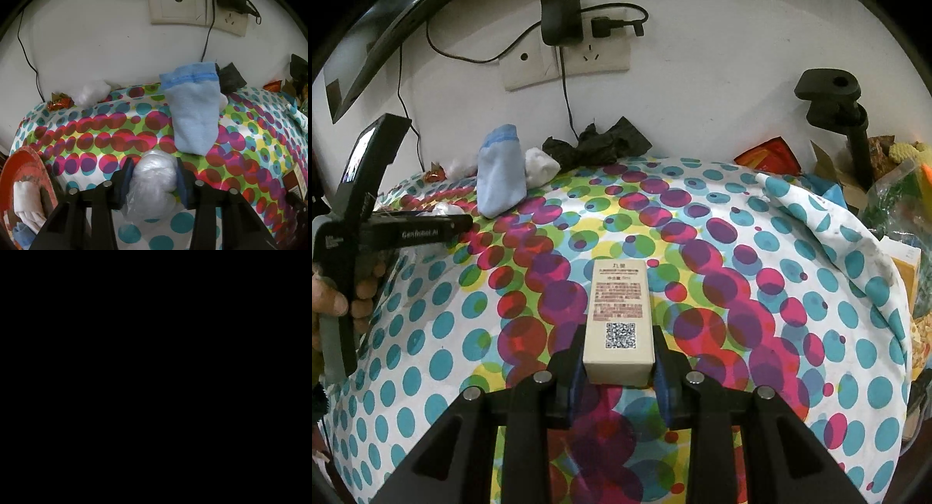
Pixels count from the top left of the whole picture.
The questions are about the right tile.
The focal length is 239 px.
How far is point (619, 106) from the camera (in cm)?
24.2
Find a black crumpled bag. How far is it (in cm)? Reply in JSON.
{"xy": [599, 145], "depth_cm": 25.2}
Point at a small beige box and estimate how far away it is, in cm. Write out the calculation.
Location: (620, 314)
Opposite edges: (586, 323), (652, 323)
Size in the image = 652 - 586 = 66 px
Actual size ≈ 2.9 cm
Depth = focal length * actual size / size in the image = 239 * 2.9 / 66 = 10.5 cm
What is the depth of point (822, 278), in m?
0.139
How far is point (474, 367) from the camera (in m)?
0.123
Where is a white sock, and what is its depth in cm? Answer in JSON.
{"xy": [541, 165], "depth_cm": 22.2}
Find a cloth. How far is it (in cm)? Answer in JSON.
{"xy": [738, 271], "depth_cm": 15.3}
